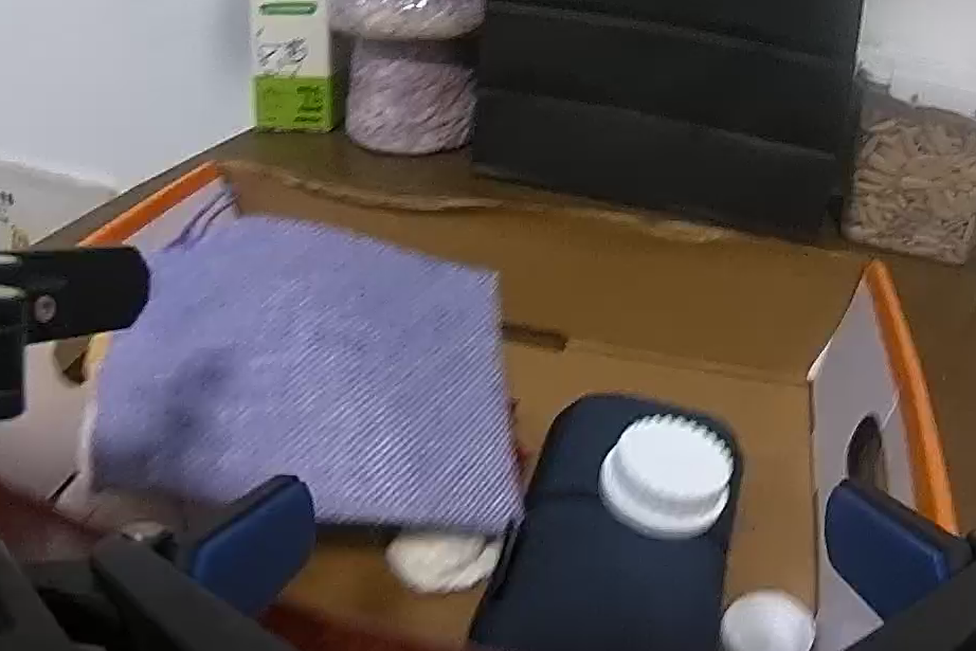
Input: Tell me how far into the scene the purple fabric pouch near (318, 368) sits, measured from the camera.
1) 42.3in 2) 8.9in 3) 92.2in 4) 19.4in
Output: 2
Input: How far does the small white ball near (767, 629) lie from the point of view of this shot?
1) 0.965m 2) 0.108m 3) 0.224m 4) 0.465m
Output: 3
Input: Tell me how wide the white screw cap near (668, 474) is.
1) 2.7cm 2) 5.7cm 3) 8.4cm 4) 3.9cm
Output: 4
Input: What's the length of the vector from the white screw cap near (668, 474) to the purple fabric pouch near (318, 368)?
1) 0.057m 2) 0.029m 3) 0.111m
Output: 3
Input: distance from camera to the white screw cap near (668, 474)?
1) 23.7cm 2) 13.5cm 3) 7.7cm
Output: 1
